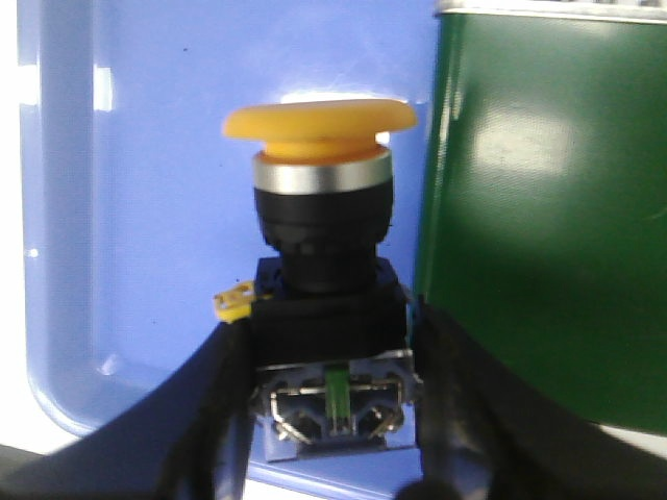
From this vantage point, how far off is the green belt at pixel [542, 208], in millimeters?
196 mm

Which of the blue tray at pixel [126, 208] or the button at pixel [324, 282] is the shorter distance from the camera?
the button

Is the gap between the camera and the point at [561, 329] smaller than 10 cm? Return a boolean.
false

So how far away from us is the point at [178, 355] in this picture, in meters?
0.295 m

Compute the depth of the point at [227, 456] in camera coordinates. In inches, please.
3.6 in

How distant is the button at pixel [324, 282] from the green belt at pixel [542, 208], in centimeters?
11.9 cm

